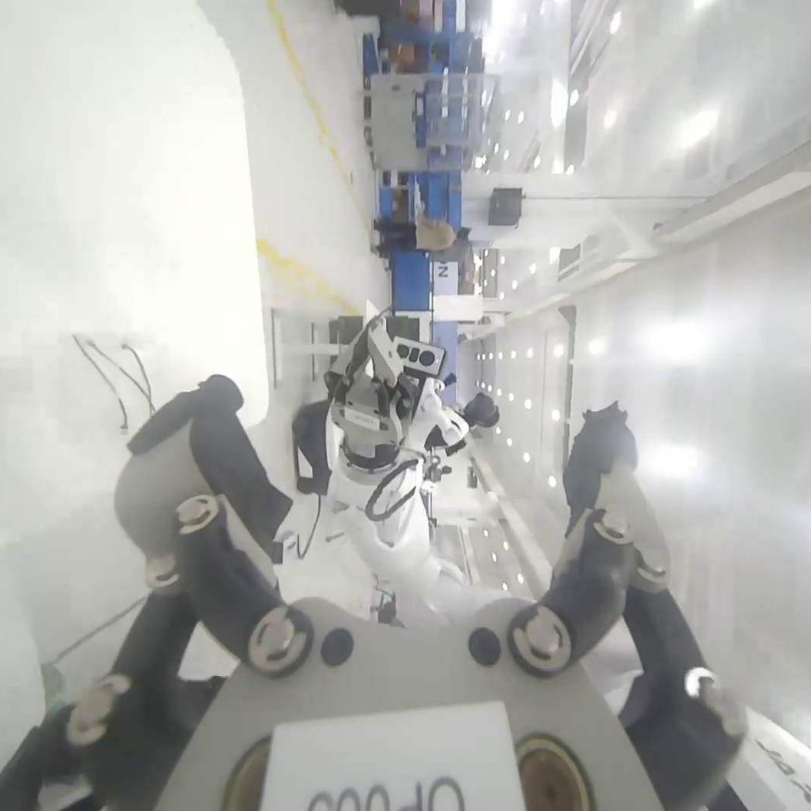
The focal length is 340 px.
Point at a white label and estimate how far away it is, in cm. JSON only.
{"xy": [440, 759], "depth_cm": 4.7}
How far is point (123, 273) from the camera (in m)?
0.344
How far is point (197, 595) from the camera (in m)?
0.070
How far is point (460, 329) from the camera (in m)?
6.926
